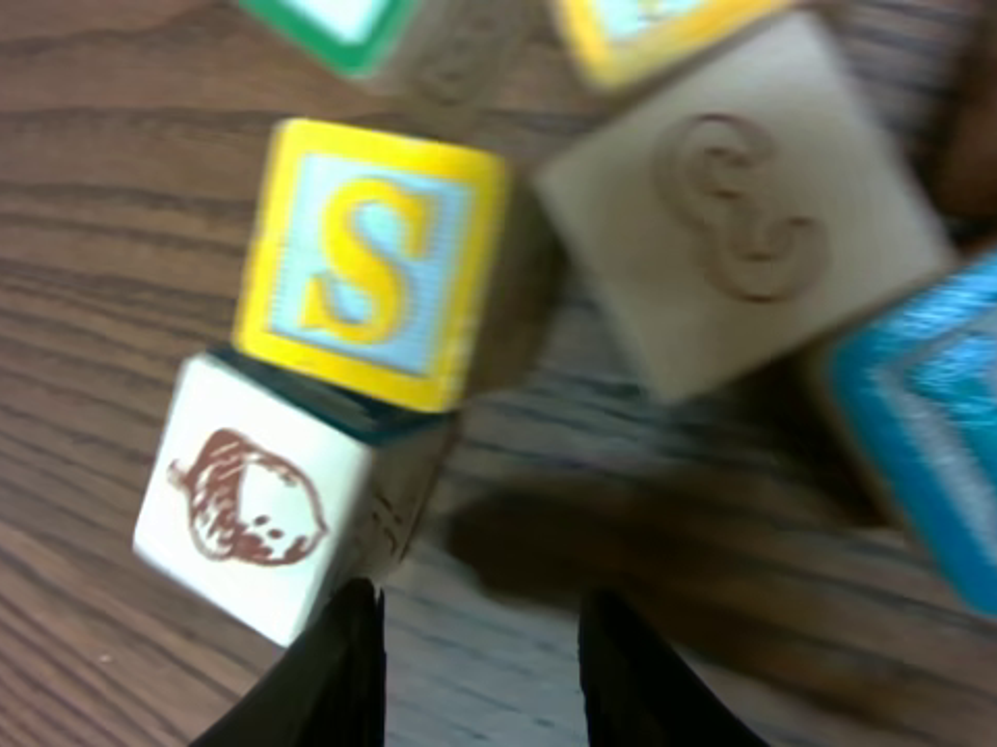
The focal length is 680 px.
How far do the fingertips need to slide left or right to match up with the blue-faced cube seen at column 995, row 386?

right: 4.7cm

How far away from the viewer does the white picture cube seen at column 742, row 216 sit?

6.9cm

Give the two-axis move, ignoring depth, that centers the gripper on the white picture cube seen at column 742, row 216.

right: 2.5cm and up: 5.7cm

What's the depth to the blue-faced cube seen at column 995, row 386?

6.3cm

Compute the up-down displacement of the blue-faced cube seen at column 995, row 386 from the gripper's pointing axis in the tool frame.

up: 4.3cm

